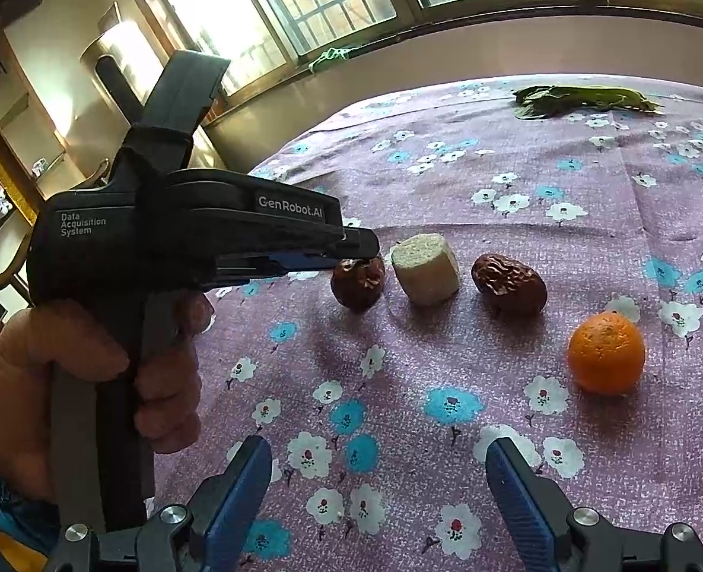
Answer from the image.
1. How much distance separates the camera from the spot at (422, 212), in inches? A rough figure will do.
I'd say 11 inches.
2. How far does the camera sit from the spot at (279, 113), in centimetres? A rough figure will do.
168 centimetres.
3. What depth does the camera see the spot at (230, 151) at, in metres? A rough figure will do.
That's 2.04 metres.
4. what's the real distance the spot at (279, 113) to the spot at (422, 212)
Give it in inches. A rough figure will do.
66 inches
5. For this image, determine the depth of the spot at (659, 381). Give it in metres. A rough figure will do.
That's 0.11 metres.
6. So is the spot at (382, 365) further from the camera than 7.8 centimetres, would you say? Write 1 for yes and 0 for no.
1
